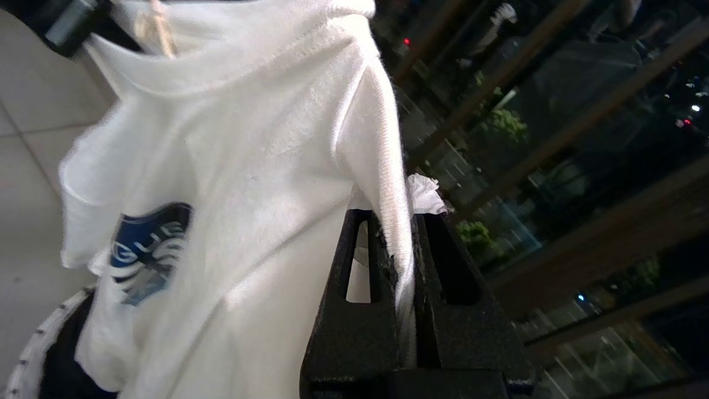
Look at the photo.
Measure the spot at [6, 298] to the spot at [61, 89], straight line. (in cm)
68.0 cm.
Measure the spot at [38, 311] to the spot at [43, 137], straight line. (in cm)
50.7 cm.
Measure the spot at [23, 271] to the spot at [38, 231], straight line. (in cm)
10.7 cm.
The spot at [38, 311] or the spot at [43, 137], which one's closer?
The spot at [38, 311].
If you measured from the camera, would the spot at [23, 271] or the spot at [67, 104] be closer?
The spot at [23, 271].
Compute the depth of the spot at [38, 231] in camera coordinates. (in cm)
93.1 cm.
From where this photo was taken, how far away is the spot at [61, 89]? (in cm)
118.8 cm.
